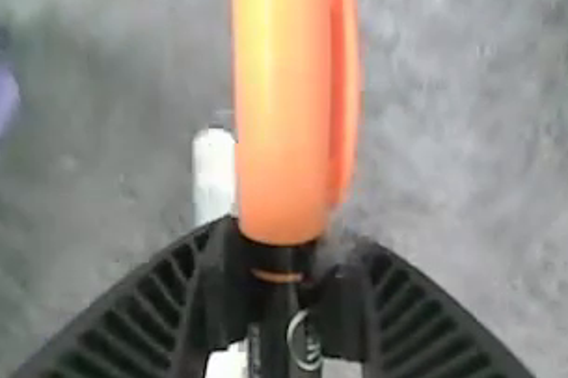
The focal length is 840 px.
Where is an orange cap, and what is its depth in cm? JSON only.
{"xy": [293, 86], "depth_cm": 12.2}
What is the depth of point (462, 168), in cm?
24.8
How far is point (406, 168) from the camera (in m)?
0.248
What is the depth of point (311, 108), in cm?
12.4
